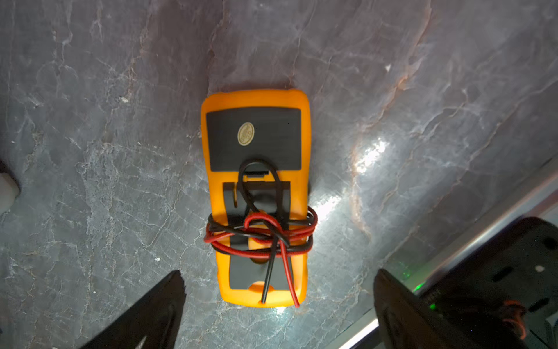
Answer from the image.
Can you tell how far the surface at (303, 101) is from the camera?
about 11.4 centimetres
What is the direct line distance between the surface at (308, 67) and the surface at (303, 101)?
about 3.6 centimetres
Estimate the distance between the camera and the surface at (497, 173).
about 14.0 centimetres
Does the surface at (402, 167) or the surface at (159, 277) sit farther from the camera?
the surface at (159, 277)
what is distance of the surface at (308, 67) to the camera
about 13.5 centimetres
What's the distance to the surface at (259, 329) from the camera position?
about 20.4 centimetres
